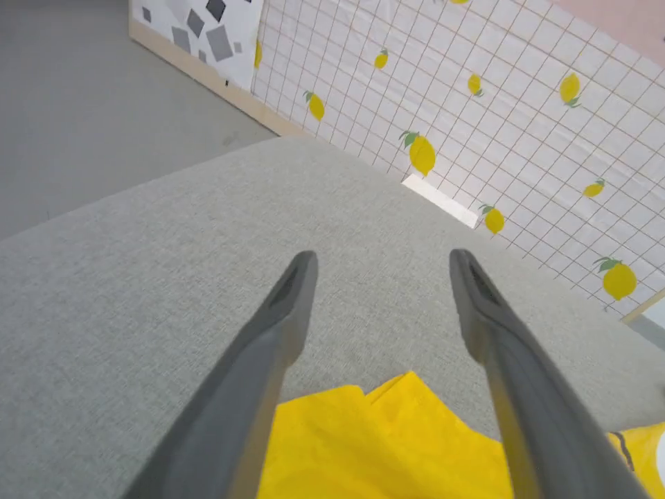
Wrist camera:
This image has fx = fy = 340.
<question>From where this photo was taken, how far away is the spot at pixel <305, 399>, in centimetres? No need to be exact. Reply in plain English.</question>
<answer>The spot at pixel <305, 399> appears at a camera distance of 18 centimetres.</answer>
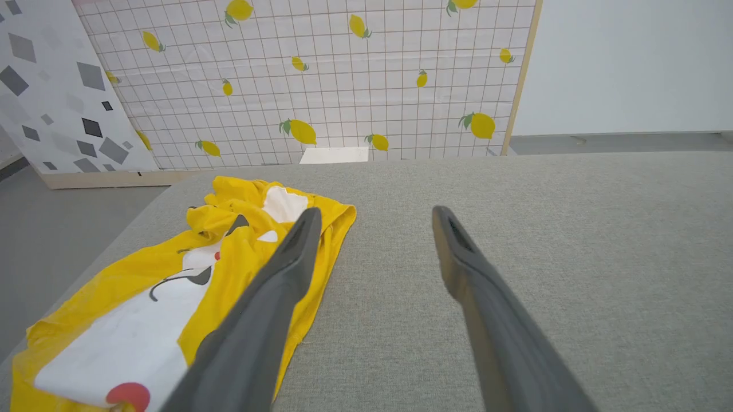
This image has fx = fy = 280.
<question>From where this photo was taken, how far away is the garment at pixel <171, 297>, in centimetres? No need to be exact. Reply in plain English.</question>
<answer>The garment at pixel <171, 297> appears at a camera distance of 18 centimetres.</answer>
